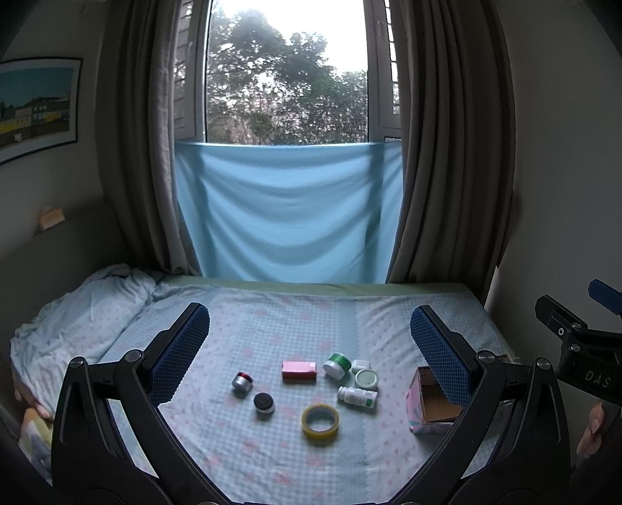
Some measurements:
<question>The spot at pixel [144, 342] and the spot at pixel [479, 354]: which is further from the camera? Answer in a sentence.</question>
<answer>My answer is the spot at pixel [144, 342].</answer>
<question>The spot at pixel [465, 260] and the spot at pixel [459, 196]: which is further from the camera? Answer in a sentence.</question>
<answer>My answer is the spot at pixel [465, 260].</answer>
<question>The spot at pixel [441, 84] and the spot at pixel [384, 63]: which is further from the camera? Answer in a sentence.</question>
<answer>My answer is the spot at pixel [384, 63].</answer>
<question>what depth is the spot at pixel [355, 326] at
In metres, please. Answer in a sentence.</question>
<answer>I'd say 0.846 m.</answer>
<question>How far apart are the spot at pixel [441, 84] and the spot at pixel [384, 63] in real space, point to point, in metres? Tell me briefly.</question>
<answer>About 0.239 m apart.</answer>
